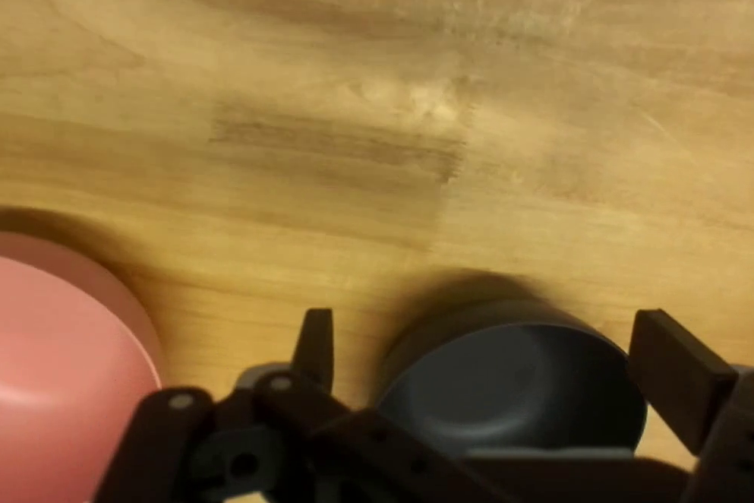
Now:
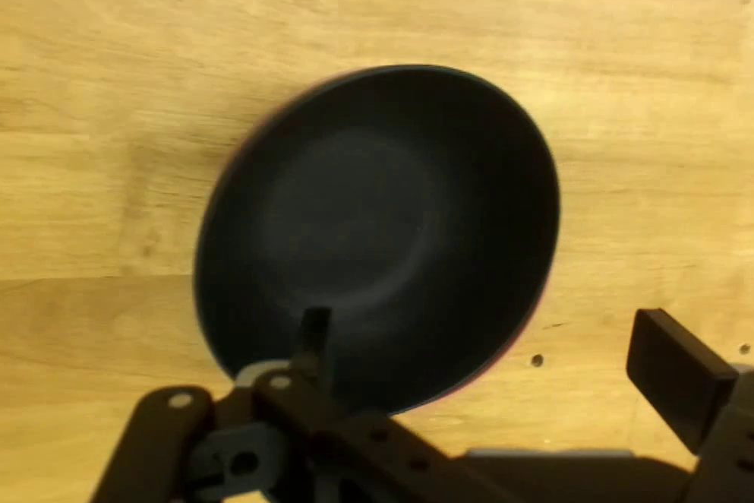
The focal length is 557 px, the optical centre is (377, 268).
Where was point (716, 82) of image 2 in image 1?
[399, 241]
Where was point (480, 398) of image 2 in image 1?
hidden
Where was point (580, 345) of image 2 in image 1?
hidden
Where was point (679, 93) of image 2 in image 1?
[358, 245]
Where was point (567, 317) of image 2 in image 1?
hidden
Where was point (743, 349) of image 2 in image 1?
hidden
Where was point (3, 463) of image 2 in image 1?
out of view
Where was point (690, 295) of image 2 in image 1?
hidden
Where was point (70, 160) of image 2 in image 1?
out of view
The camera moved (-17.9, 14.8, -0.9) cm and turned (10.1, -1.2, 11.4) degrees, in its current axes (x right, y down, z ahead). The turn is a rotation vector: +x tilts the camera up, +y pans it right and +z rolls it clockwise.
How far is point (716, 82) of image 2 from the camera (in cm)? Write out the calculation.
In image 1: (399, 241)
Lens distortion: small
With the camera's turn undone = (399, 241) rotated by (-10.1, 1.2, -11.4) degrees = (415, 334)
Shift in x = 415 - 716 = -301 px
Pixels from centre = 415 - 377 = 38 px
Depth = (focal length * move right - pixels from centre * move ahead) / shift = (557 * (-17.9) - 38 * (-0.9)) / (-301) = (-9970.3 - (-34.2)) / (-301) = -9936.1 / (-301) = 33.0 cm
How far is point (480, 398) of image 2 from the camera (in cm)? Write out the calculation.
In image 1: hidden, so can't triangulate
Depth ~ 36.9 cm
